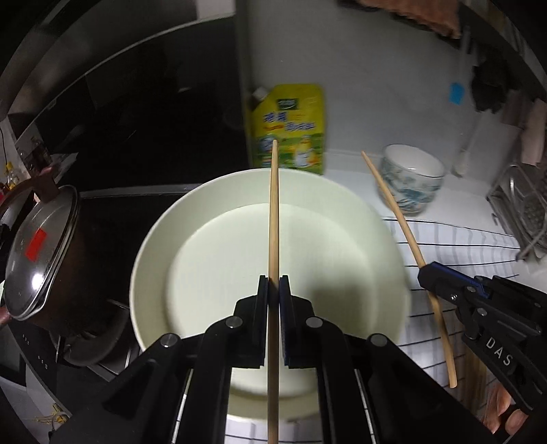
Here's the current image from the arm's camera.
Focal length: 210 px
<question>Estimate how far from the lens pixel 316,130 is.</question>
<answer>Roughly 13.2 inches.</answer>
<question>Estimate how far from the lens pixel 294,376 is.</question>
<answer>Roughly 6.8 inches.</answer>
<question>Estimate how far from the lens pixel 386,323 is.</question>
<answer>Roughly 6.9 inches.</answer>
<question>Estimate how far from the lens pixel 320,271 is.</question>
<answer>Roughly 9.7 inches.</answer>
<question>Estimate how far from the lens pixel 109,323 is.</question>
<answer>Roughly 7.3 inches.</answer>
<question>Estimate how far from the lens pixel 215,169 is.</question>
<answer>Roughly 13.5 inches.</answer>
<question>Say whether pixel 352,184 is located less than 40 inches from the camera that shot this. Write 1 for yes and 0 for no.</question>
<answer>1</answer>
